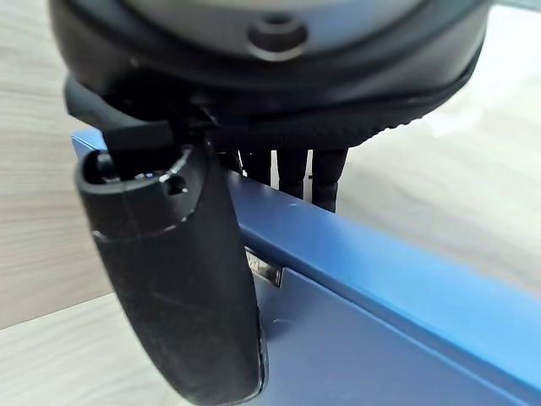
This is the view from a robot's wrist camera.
viewer distance to the spot at pixel <313, 369> (millimetres)	91
the spot at pixel <130, 212> camera distance (millimetres)	49
spatial distance the spot at pixel <301, 237> to the spot at pixel <182, 375> (millimetres)	52
the spot at pixel <474, 294> depth from viewpoint (millimetres)	69
real distance the spot at pixel <313, 369> to the spot at pixel <214, 343> (millimetres)	44
